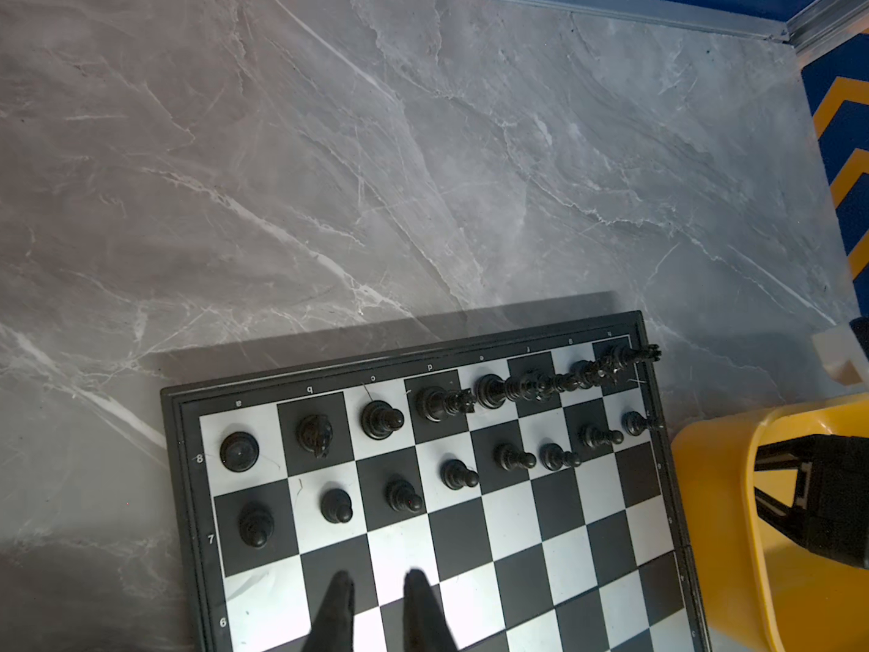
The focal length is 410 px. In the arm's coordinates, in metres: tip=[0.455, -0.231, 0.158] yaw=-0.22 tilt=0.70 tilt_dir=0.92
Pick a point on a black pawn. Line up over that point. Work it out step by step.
Black pawn: at (457, 475)
Going straight down, the gripper lands at: (296, 508)
Gap right in the picture ≈ 0.083 m
Gap up in the picture ≈ 0.012 m
Picture right, in the arm's axes = (cos(yaw), sin(yaw)) = (cos(-0.22), sin(-0.22)) = (0.976, -0.218)
Picture up, in the arm's axes = (-sin(yaw), cos(yaw)) = (0.218, 0.976)
Move = gap right × picture right + gap up × picture up = 0.083 × (0.976, -0.218) + 0.012 × (0.218, 0.976) = (0.084, -0.006) m
New position = tip + move = (0.455, -0.231) + (0.084, -0.006) = (0.539, -0.237) m
Distance to move = √(0.084² + (-0.006)²) = 0.084 m
Lined up already (within 0.02 m)? 0.084 ≥ 0.02, so no
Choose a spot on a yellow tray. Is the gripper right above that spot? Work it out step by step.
Yellow tray: at (824, 615)
Going straight down, the gripper lands at: (296, 508)
Gap right in the picture ≈ 0.402 m
Gap up in the picture ≈ -0.097 m
Picture right, in the arm's axes = (cos(yaw), sin(yaw)) = (cos(-0.22), sin(-0.22)) = (0.976, -0.218)
Picture up, in the arm's axes = (-sin(yaw), cos(yaw)) = (0.218, 0.976)
Move = gap right × picture right + gap up × picture up = 0.402 × (0.976, -0.218) + (-0.097) × (0.218, 0.976) = (0.371, -0.182) m
New position = tip + move = (0.455, -0.231) + (0.371, -0.182) = (0.826, -0.413) m
Distance to move = √(0.371² + (-0.182)²) = 0.413 m
Lined up (within 0.02 m)? 0.413 ≥ 0.02, so no
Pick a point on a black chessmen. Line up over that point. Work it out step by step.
Black chessmen: at (384, 419)
Going straight down, the gripper lands at: (296, 508)
Gap right in the picture ≈ 0.038 m
Gap up in the picture ≈ 0.040 m
Picture right, in the arm's axes = (cos(yaw), sin(yaw)) = (cos(-0.22), sin(-0.22)) = (0.976, -0.218)
Picture up, in the arm's axes = (-sin(yaw), cos(yaw)) = (0.218, 0.976)
Move = gap right × picture right + gap up × picture up = 0.038 × (0.976, -0.218) + 0.040 × (0.218, 0.976) = (0.046, 0.031) m
New position = tip + move = (0.455, -0.231) + (0.046, 0.031) = (0.501, -0.200) m
Distance to move = √(0.046² + 0.031²) = 0.055 m
Lined up already (within 0.02 m)? 0.055 ≥ 0.02, so no
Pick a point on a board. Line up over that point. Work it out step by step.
Board: at (551, 556)
Going straight down, the gripper lands at: (296, 508)
Gap right in the picture ≈ 0.156 m
Gap up in the picture ≈ -0.037 m
Picture right, in the arm's axes = (cos(yaw), sin(yaw)) = (cos(-0.22), sin(-0.22)) = (0.976, -0.218)
Picture up, in the arm's axes = (-sin(yaw), cos(yaw)) = (0.218, 0.976)
Move = gap right × picture right + gap up × picture up = 0.156 × (0.976, -0.218) + (-0.037) × (0.218, 0.976) = (0.144, -0.070) m
New position = tip + move = (0.455, -0.231) + (0.144, -0.070) = (0.599, -0.301) m
Distance to move = √(0.144² + (-0.070)²) = 0.160 m
Lined up already (within 0.02 m)? 0.160 ≥ 0.02, so no
